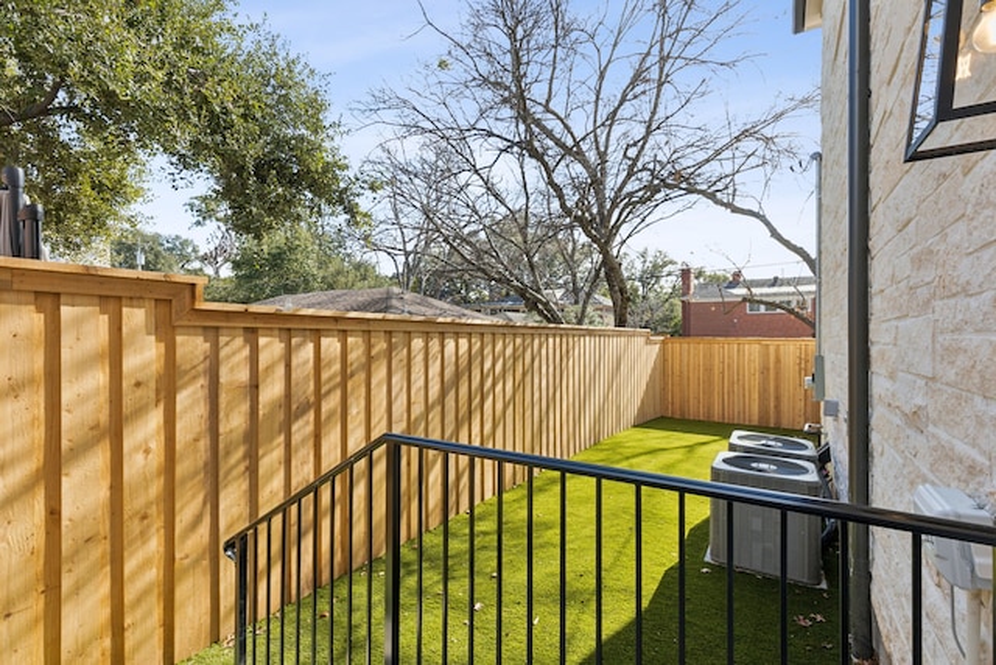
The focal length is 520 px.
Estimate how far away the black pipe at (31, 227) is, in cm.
213.1
